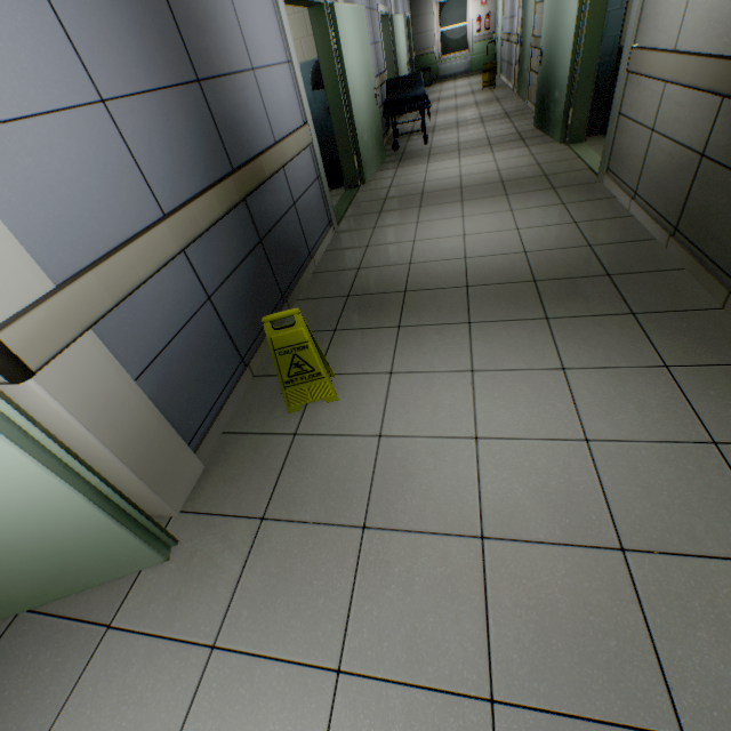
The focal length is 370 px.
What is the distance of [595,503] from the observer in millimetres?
1510

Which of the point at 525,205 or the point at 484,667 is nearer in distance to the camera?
the point at 484,667

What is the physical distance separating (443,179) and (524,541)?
4.98 metres

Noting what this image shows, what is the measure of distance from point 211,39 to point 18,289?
2.08 metres

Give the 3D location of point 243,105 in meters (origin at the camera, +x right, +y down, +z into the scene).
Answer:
(-0.87, -1.85, 2.60)

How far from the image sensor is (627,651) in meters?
1.16

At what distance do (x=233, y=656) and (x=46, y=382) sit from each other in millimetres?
1199

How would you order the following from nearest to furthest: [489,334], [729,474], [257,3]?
1. [729,474]
2. [489,334]
3. [257,3]

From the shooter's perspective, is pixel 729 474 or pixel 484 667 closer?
pixel 484 667

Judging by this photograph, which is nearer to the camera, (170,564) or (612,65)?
(170,564)

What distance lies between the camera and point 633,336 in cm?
218

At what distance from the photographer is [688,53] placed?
7.96ft

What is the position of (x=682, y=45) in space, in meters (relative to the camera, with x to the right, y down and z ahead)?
(2.22, -2.24, 2.55)

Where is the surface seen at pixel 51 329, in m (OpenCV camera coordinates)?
(-1.10, -0.13, 1.29)

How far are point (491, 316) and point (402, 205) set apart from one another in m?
2.74

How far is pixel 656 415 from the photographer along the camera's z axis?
5.77 ft

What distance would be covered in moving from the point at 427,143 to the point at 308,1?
3.56 meters

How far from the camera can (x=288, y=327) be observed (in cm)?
202

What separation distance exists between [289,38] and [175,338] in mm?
3144

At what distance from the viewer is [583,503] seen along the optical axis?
1520 mm

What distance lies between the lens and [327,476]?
6.08ft

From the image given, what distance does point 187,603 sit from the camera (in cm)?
152

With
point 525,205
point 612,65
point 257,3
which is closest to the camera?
point 257,3
